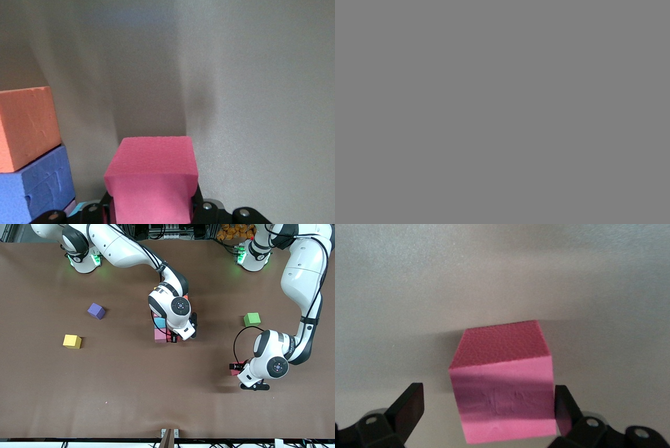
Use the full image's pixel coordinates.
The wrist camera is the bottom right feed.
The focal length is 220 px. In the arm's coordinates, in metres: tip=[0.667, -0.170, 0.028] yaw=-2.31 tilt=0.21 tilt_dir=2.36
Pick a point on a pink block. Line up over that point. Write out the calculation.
Pink block: pixel (505, 387)
Spot straight below the gripper: (489, 396)
Offset right in the picture ≈ 0.013 m
Offset up in the picture ≈ 0.026 m
Picture right, in the arm's axes = (cos(yaw), sin(yaw)) = (cos(-2.31), sin(-2.31)) = (-0.674, -0.739)
Picture up, in the arm's axes = (-sin(yaw), cos(yaw)) = (0.739, -0.674)
Move = offset right × picture right + offset up × picture up = 0.013 × (-0.674, -0.739) + 0.026 × (0.739, -0.674) = (0.010, -0.027) m
Target = tip + move = (0.667, -0.170) + (0.010, -0.027) = (0.677, -0.197) m
Length of the move = √(0.010² + (-0.027)²) = 0.029 m
Lined up to begin with (within 0.02 m)? 0.029 ≥ 0.02, so no
